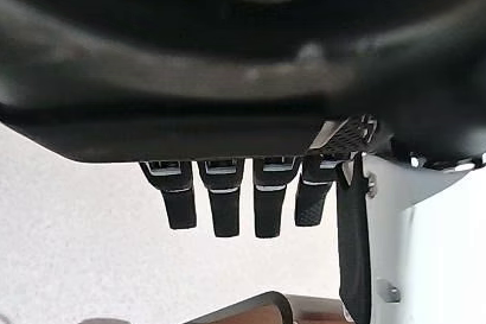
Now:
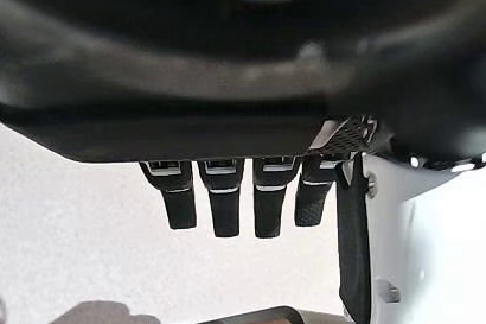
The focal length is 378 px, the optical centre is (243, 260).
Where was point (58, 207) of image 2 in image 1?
[46, 218]
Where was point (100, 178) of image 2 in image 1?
[86, 188]
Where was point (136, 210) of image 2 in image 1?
[124, 217]
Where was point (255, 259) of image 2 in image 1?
[246, 258]
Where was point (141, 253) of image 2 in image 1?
[131, 259]
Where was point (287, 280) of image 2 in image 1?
[279, 277]
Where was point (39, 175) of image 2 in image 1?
[25, 187]
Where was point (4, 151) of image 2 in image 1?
out of view
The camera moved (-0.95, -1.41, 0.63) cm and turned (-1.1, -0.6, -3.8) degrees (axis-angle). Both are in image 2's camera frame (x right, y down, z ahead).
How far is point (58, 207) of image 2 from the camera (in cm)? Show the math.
Same point in image 1: (46, 218)
Lens distortion: small
With the camera's turn undone = (46, 218) rotated by (1.1, 0.6, 3.8) degrees = (54, 198)
Parallax in y = 198 − 207 = -9 px, too small to triangulate
Depth by eye ≈ 55.5 cm
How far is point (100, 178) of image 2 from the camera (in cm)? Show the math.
Same point in image 1: (86, 188)
Lens distortion: small
With the camera's turn undone = (86, 188) rotated by (1.1, 0.6, 3.8) degrees = (95, 171)
Parallax in y = 171 − 178 = -7 px, too small to triangulate
Depth by eye ≈ 60.5 cm
